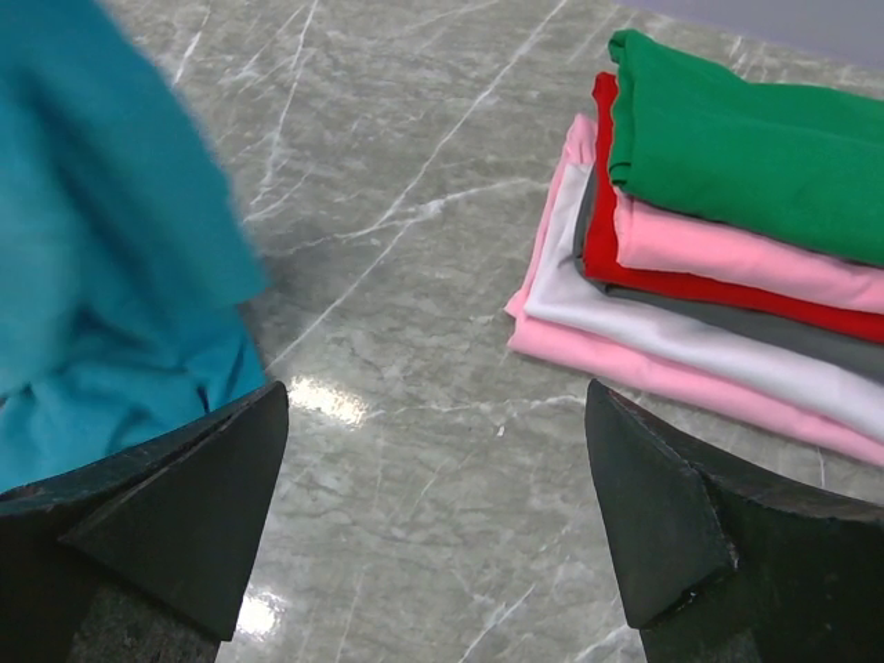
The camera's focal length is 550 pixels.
How far should I advance the hand so its fingertips are level with the teal cloth at (130, 265)?
1) 94.0 centimeters
2) 50.9 centimeters
3) 14.9 centimeters
4) 27.5 centimeters
3
State the lateral offset of the teal cloth at (130, 265) with respect to the gripper tips.
1) 18.6 centimeters left
2) 18.6 centimeters right
1
